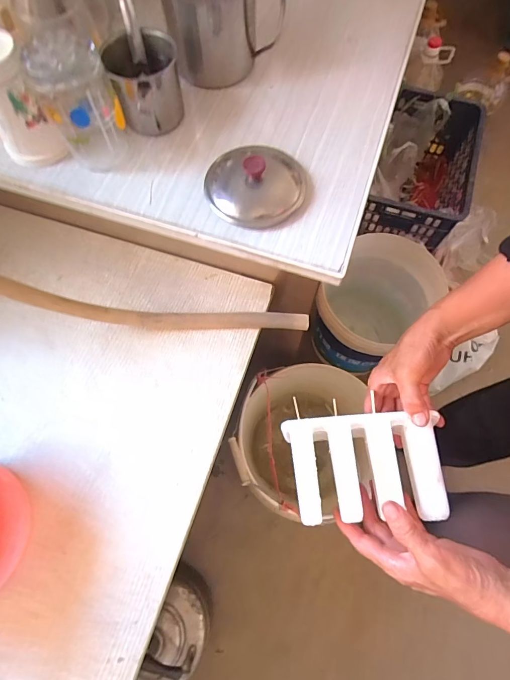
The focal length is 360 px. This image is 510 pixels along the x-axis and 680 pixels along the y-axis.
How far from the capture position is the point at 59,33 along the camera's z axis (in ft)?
1.020

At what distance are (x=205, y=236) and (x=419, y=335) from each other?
0.248 m

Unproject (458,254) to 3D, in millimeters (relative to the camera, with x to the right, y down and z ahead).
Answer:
(706, -298, 1243)

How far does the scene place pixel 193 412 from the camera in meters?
0.467

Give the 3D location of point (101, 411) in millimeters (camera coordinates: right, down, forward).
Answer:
(-199, 93, 465)

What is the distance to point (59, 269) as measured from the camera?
0.543m

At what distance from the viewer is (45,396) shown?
1.558 feet

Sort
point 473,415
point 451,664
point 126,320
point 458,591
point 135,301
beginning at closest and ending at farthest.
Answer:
point 458,591 → point 126,320 → point 135,301 → point 473,415 → point 451,664

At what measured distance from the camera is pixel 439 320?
379 mm

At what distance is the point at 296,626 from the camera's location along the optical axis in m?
0.971

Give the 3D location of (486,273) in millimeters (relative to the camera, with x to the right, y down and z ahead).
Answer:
(234, -67, 363)

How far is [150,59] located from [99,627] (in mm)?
611

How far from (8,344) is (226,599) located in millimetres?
839

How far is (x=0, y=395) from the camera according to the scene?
47.6 cm

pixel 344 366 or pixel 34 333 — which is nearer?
pixel 34 333

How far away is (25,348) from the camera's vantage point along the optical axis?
49.7 cm

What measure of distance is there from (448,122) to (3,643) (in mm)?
1690

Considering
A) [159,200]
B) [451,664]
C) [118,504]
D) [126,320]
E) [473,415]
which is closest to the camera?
[159,200]

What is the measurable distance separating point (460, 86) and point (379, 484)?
1515 millimetres

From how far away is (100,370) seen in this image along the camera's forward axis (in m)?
0.483

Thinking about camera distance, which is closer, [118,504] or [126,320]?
[118,504]

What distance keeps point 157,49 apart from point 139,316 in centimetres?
29.6

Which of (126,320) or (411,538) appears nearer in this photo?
(411,538)
